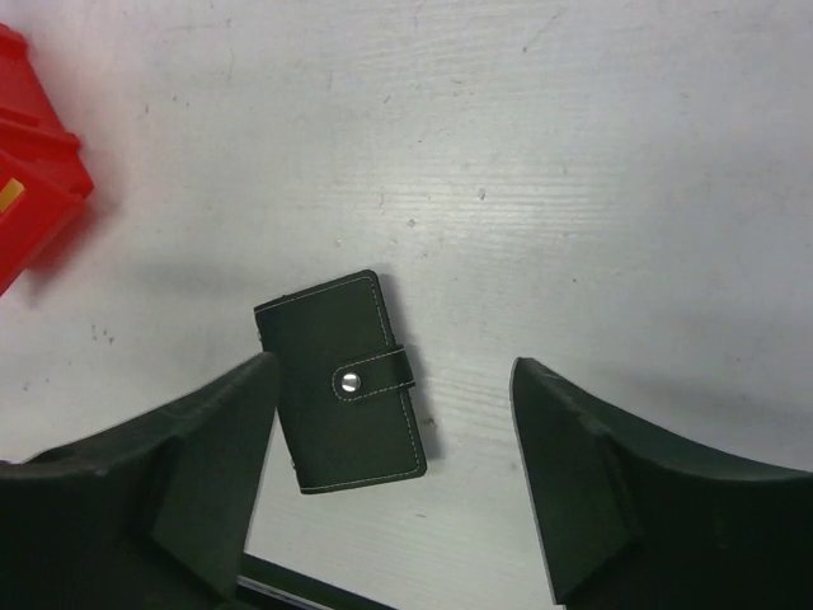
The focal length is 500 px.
Would the tool's pointing direction hit within 3.9 centimeters of the tiny silver stud at [349, 379]?
A. No
B. Yes
A.
